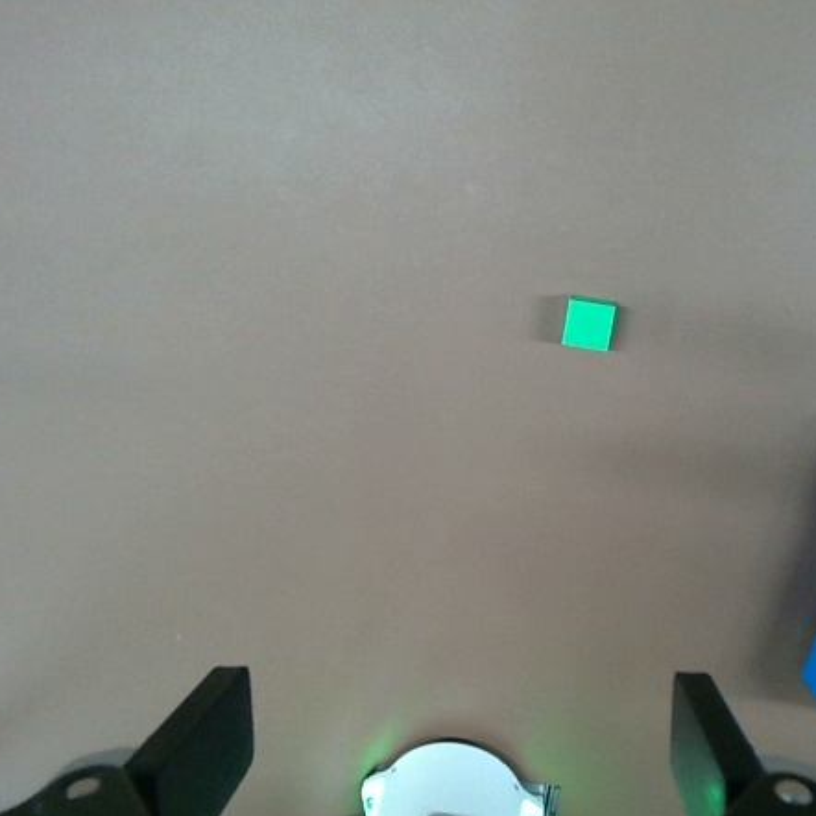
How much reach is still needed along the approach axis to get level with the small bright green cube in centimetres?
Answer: 38.7 cm
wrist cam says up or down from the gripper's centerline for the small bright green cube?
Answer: up
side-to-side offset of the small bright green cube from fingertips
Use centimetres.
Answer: 7.1 cm to the right
